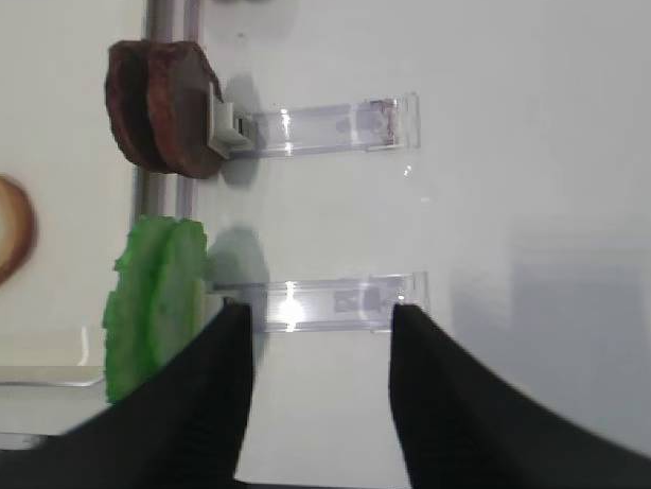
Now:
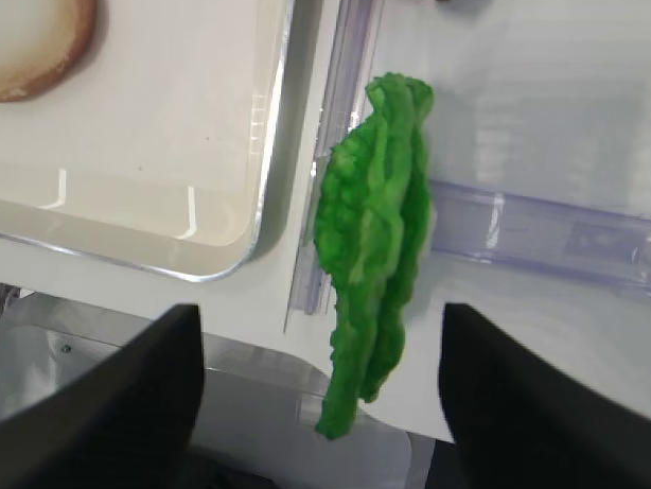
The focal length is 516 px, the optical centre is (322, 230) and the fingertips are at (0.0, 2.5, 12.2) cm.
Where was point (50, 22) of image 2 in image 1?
out of view
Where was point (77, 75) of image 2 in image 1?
[19, 270]
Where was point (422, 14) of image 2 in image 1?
[219, 190]
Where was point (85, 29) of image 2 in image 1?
[22, 239]
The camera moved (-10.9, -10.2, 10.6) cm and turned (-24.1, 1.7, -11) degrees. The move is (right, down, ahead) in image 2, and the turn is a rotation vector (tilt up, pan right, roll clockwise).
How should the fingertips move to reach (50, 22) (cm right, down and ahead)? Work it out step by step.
In image 1: out of view, so can't triangulate
Estimated depth ≈ 23.6 cm
Right of the camera ≈ -12.3 cm
Down from the camera ≈ -9.4 cm
From the fingertips = (right, down, depth) - fingertips = (-12.3, -9.4, 23.6) - (0.0, 2.5, 12.2) = (-12.3, -11.9, 11.4) cm
Between the fingers? no
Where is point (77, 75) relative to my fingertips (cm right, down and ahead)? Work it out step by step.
In image 1: (19, 270)
Lens distortion: small
With the camera's turn undone = (19, 270) rotated by (24.1, -1.7, 11) degrees = (-9, -24)
Parallax in y = -24 - 75 = -99 px
Pixels from centre = -24 - 230 = -254 px
Depth = (focal length × move down - pixels from centre × move ahead) / parallax = (516 × (-10.2) - (-254) × 10.6) / (-99) = (-5263.2 - (-2692.4)) / (-99) = -2570.8 / (-99) = 26.0 cm
Right of the camera ≈ -12.2 cm
Down from the camera ≈ -7.7 cm
From the fingertips = (right, down, depth) - fingertips = (-12.2, -7.7, 26.0) - (0.0, 2.5, 12.2) = (-12.2, -10.2, 13.8) cm
Between the fingers? no
